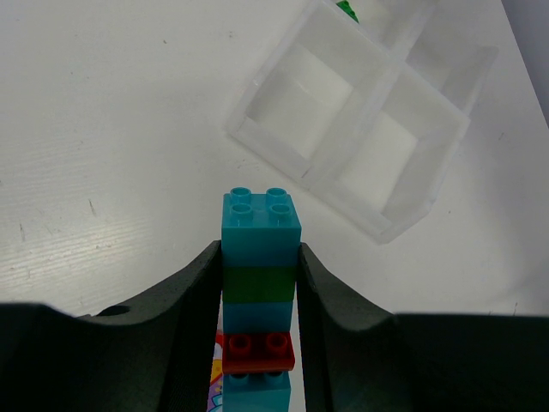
gripper aperture needed for the red lego @ (x=254, y=352)?
Answer:
It measures about 15 mm.
What's the actual width across the teal lego @ (x=262, y=227)?
Answer:
30 mm, roughly.
From the image, estimate how long the red lego @ (x=254, y=352) really is.
Answer:
I'd say 30 mm.
Need depth of the teal lego @ (x=262, y=227) from the camera.
Answer:
I'd estimate 131 mm.
